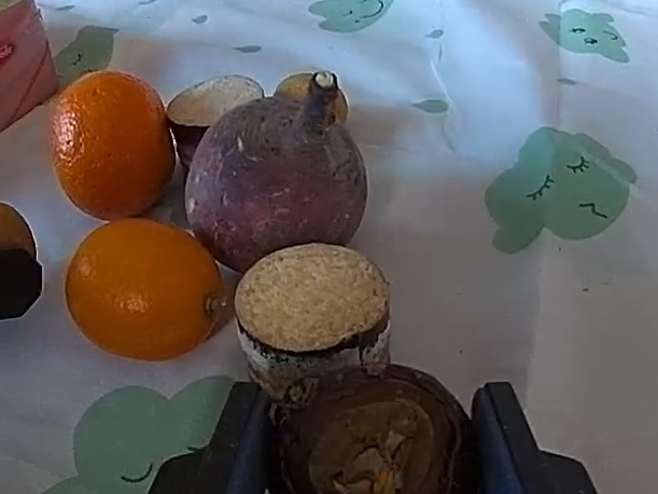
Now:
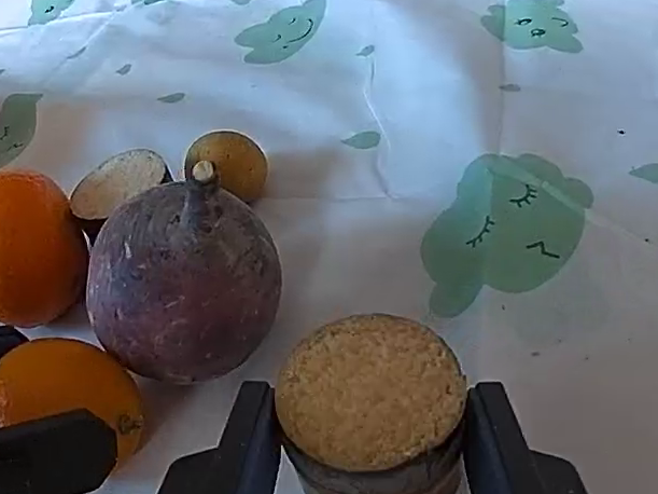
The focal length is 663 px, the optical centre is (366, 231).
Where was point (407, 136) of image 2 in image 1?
[472, 107]
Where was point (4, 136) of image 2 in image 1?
[77, 62]
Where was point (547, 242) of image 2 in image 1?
[597, 204]
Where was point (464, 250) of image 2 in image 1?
[525, 201]
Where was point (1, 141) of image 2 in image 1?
[74, 66]
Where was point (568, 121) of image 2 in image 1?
[615, 115]
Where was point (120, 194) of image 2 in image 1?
[219, 107]
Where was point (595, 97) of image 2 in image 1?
[639, 100]
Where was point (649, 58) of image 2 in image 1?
out of view
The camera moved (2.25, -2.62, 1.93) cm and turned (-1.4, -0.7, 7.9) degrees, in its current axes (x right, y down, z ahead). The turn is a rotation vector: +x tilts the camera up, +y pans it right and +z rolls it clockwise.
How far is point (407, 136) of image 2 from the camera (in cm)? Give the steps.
In image 1: (472, 107)
Lens distortion: small
Corrected for the turn = (472, 107) rotated by (1.4, 0.7, -7.9) degrees = (462, 76)
Shift in y = 76 - 136 = -60 px
Pixels from centre = 76 - 231 = -155 px
Depth = (focal length × move down - pixels from centre × move ahead) / shift = (663 × (-2.62) - (-155) × 1.93) / (-60) = (-1737.06 - (-299.15)) / (-60) = -1437.91 / (-60) = 24.0 cm
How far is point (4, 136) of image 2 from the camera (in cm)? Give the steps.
In image 1: (77, 62)
Lens distortion: too large to triangulate
Depth by eye ≈ 28.1 cm
